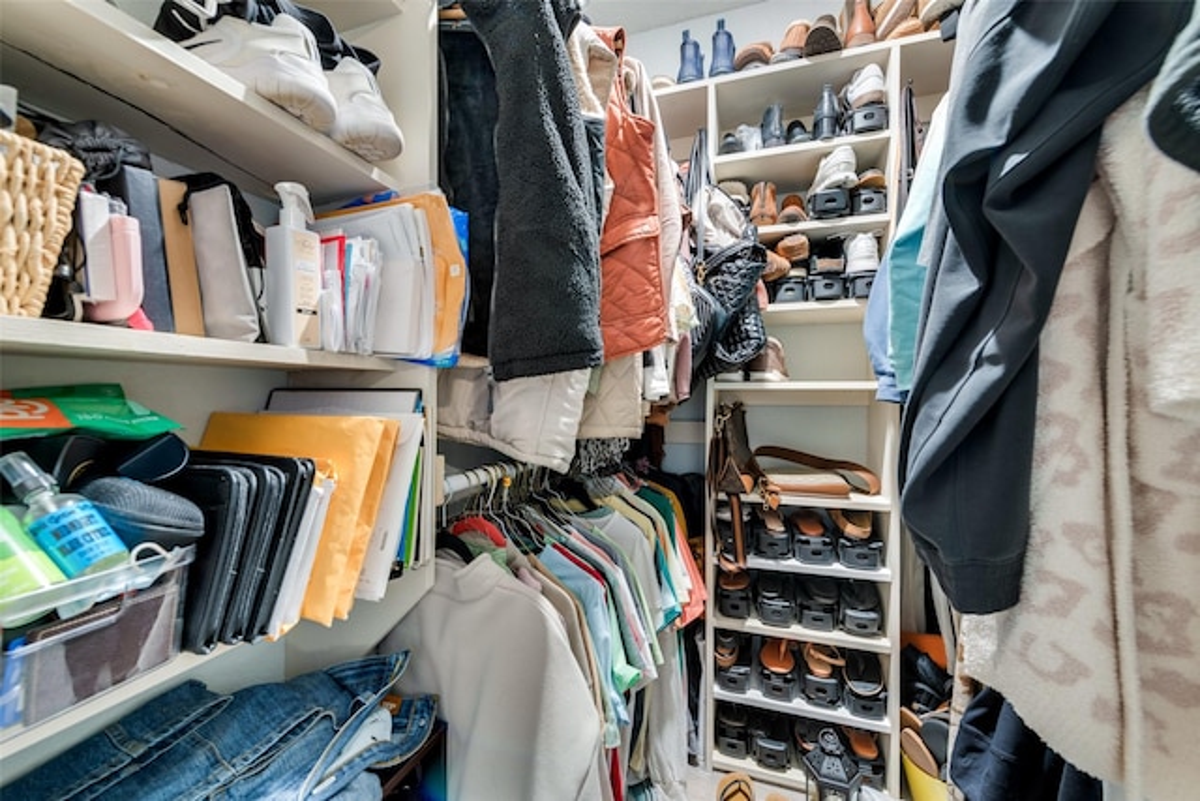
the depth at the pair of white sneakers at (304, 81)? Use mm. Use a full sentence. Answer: Measured from the camera, the pair of white sneakers at (304, 81) is 627 mm away.
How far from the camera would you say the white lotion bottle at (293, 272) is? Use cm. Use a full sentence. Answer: The camera is separated from the white lotion bottle at (293, 272) by 66.4 cm.
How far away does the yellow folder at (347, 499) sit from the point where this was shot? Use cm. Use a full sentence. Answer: The estimated depth of the yellow folder at (347, 499) from the camera is 68.4 cm.
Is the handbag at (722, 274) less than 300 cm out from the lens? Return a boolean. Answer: True
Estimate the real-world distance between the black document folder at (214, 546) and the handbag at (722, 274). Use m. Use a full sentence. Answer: The direct distance between the black document folder at (214, 546) and the handbag at (722, 274) works out to 1.234 m.
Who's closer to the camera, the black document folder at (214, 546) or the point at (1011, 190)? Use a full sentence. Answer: Comparing the black document folder at (214, 546) and the point at (1011, 190), the smaller distance from the camera belongs to the point at (1011, 190).
